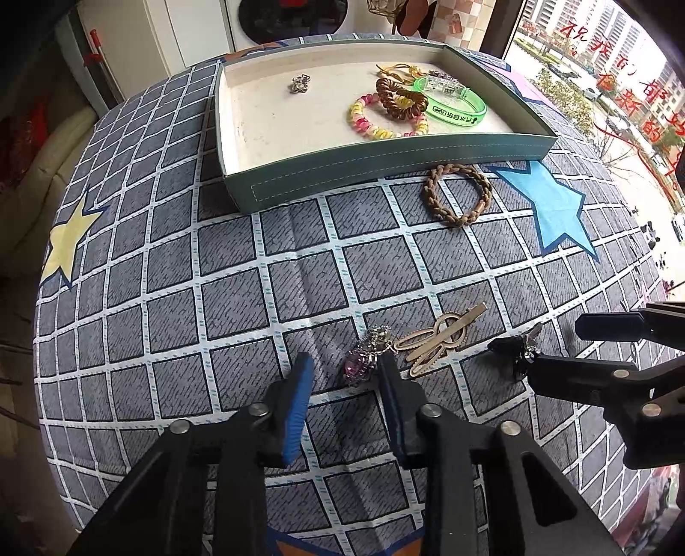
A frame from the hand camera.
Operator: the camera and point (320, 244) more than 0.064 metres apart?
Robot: Yes.
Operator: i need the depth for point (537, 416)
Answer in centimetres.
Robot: 11.7 centimetres.
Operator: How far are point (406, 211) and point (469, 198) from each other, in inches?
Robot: 2.1 inches.
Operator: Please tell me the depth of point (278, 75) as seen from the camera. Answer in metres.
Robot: 0.215 metres.
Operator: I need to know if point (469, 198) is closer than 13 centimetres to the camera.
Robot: No.
